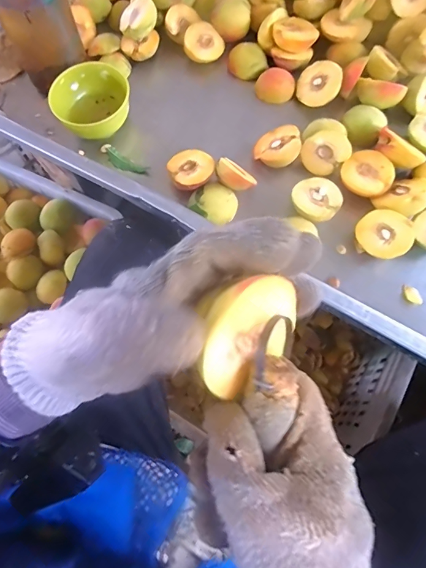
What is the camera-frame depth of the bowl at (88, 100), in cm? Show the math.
Edge pixels: (47, 100), (129, 100)
Physical span parallel to the image plane ≈ 12.0 cm
Span in pixels = 129 - 47 = 82 px
Focal length ≈ 400 px
Distance from the camera = focal length * physical span / span in pixels = 400 * 12.0 / 82 = 58.5 cm
